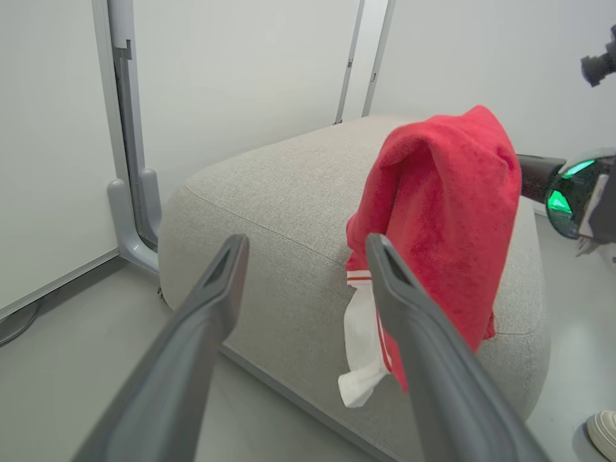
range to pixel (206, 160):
85.3 cm
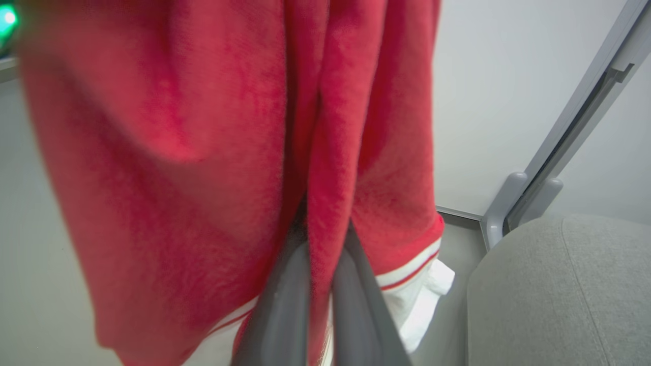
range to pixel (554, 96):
45.5 cm
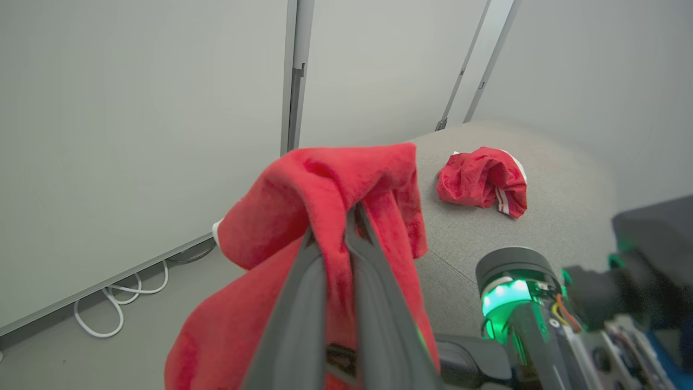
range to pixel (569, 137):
109.5 cm
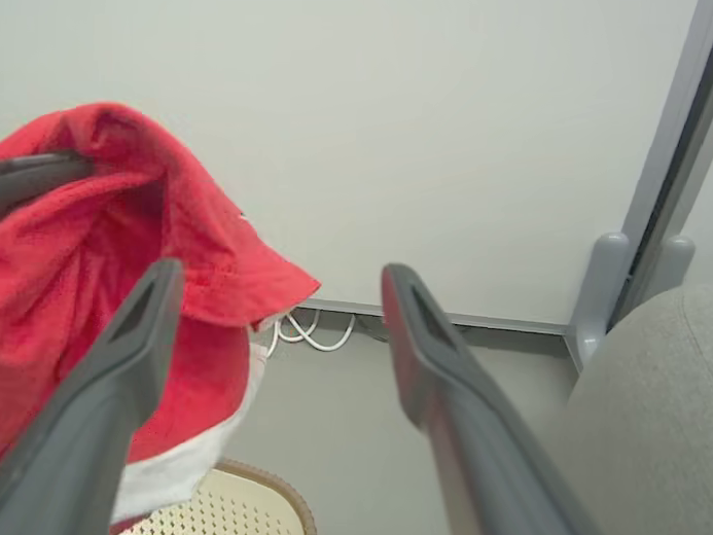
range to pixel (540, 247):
71.7 cm
